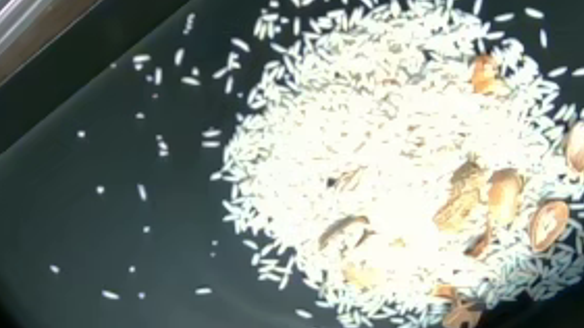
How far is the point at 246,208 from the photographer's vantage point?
250mm

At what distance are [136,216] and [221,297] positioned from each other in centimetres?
4.5

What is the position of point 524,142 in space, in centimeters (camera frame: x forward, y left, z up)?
(23.9, -8.2, 0.8)

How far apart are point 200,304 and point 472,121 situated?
121 millimetres

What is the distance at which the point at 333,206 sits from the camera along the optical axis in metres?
0.247

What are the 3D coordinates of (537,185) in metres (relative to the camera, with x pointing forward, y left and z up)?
(0.241, -0.087, -0.008)

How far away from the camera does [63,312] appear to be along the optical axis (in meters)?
0.261

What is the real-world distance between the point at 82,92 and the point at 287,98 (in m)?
0.076

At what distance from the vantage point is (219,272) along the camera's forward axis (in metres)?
0.254

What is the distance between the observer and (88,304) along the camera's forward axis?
259 millimetres

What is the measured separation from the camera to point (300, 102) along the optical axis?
0.796ft

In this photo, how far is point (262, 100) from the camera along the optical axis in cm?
24.4

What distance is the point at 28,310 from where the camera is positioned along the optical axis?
0.261m

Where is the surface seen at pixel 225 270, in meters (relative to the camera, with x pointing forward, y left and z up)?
(0.254, 0.025, -0.041)

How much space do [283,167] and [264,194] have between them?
0.48 inches

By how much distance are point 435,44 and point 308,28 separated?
0.044m

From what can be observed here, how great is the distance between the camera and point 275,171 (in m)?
0.247
